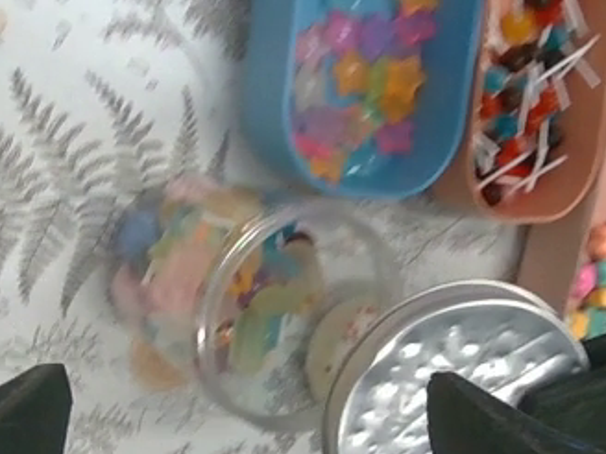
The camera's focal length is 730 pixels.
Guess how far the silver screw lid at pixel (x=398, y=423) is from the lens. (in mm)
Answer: Depth: 213 mm.
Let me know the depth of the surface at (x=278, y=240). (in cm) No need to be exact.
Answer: It's 30 cm away.
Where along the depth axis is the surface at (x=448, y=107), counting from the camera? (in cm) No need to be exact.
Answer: About 36 cm.
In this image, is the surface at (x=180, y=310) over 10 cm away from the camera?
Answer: yes
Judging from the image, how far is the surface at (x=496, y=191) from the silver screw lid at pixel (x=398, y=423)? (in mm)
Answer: ~230 mm
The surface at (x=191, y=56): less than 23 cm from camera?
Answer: no
